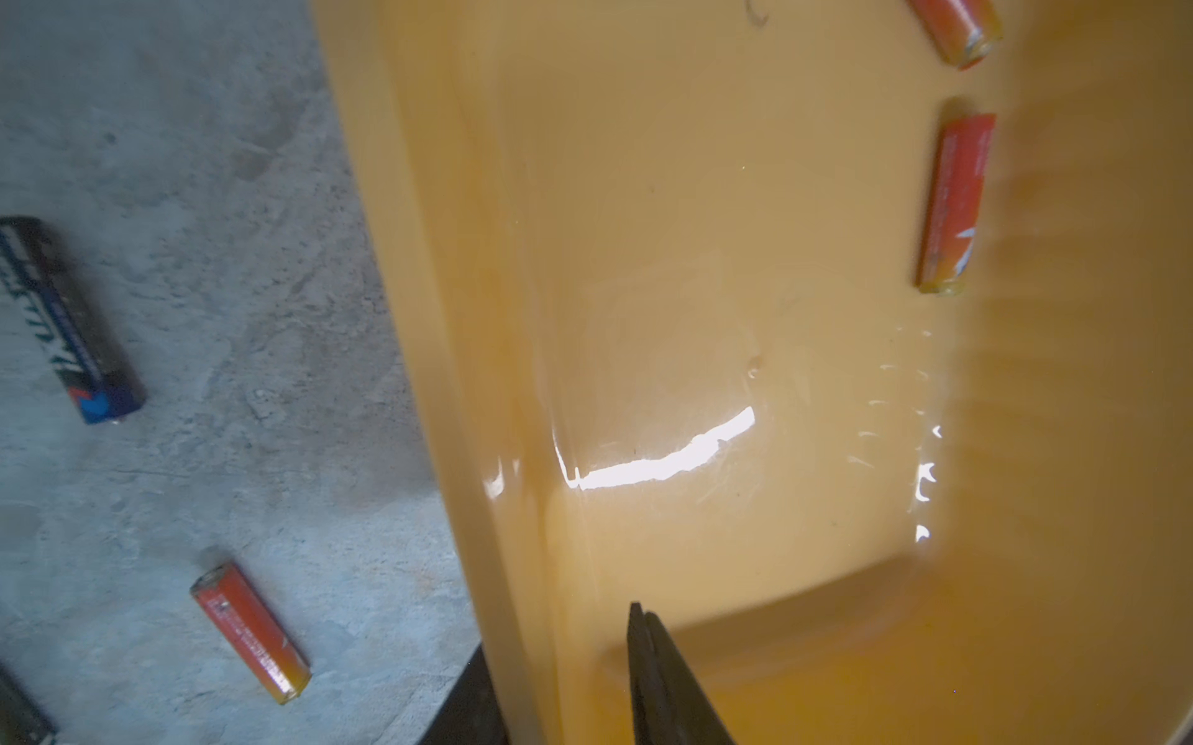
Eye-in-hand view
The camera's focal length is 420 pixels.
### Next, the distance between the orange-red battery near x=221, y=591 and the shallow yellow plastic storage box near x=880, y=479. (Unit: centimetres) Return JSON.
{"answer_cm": 20.6}

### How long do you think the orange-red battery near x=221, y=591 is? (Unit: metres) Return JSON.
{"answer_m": 0.045}

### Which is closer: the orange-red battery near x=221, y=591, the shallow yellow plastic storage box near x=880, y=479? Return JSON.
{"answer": "orange-red battery"}

